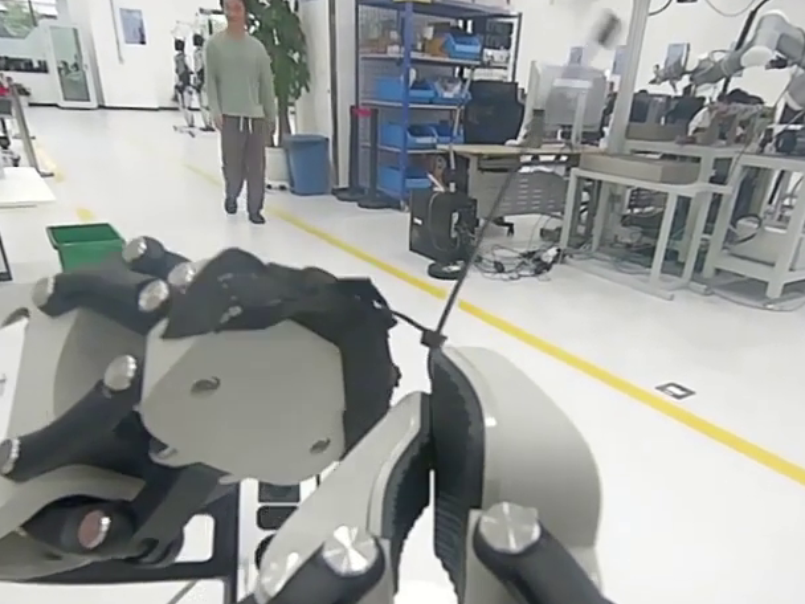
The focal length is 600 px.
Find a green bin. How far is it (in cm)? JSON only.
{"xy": [85, 243], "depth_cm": 223.3}
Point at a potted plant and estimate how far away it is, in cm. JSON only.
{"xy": [277, 16], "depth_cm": 475.7}
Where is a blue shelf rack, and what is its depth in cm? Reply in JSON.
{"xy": [429, 90], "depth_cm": 452.8}
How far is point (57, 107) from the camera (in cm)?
594.5
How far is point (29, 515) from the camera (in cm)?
13.3
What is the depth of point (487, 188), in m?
4.024
